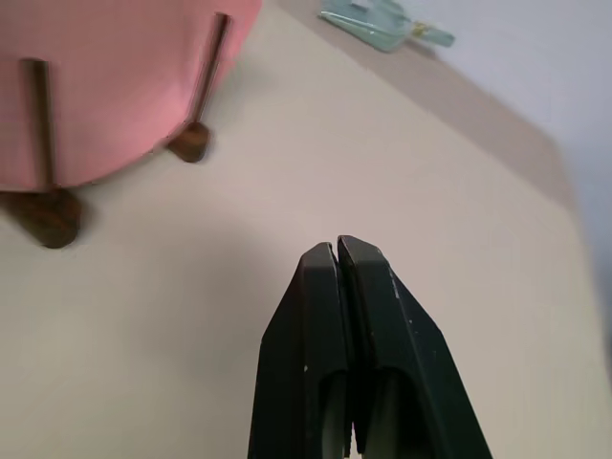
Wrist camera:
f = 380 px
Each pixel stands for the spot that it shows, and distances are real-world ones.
Query: Point <64, 221> from point <273, 362>, distance? Round it.
Result: Straight line: 0.15 m.
Query: How far does point <360, 308> lie from the point of view of this shot? Round it.
Result: Roughly 0.07 m from the viewpoint.
Query: Under 0.15 m from the camera, point <373, 424>? Yes or no?
Result: yes
Query: How distant is point <373, 424> from point <337, 277>? Round it.
Result: Roughly 0.03 m in a straight line.
Query: Are the camera and point <361, 292> separated by more than 0.1 m? Yes or no?
Result: no
Query: i need the depth for point <64, 221>
Round it.
Result: It's roughly 0.17 m from the lens.
Query: What depth does the camera see point <337, 277> at? Round it.
Result: I'd estimate 0.07 m.
Query: i need the depth for point <273, 362>
Round it.
Result: Approximately 0.06 m.
